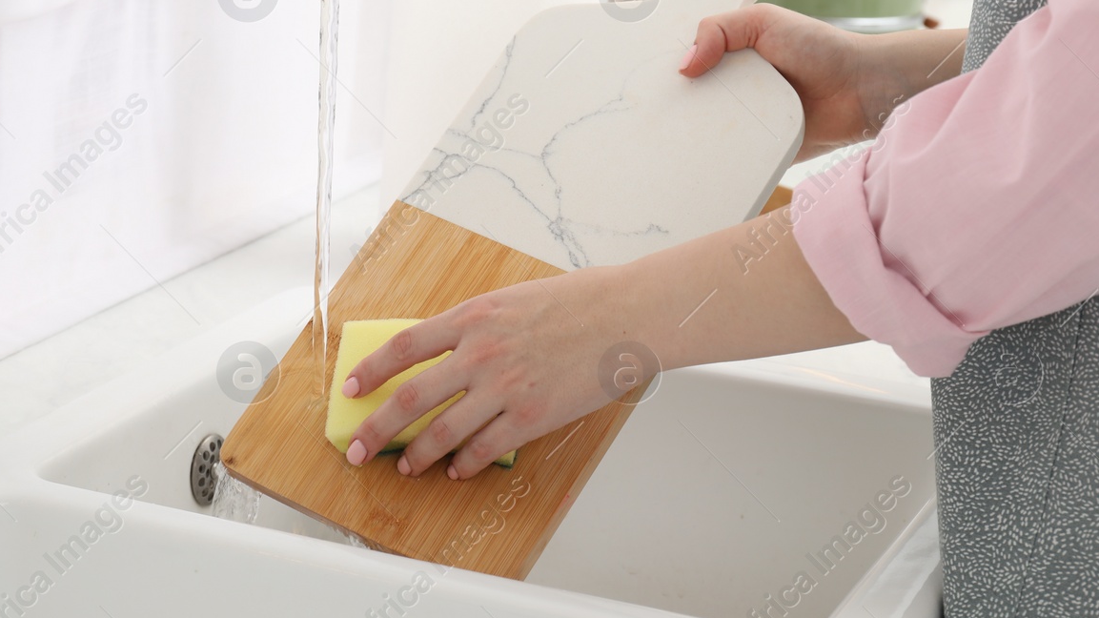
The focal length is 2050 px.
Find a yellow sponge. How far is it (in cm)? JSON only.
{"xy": [371, 401], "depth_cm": 96.8}
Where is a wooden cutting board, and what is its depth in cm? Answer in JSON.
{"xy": [538, 217], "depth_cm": 105.8}
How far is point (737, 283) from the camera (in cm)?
83.7
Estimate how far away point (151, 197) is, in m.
1.277
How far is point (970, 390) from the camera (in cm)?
84.8
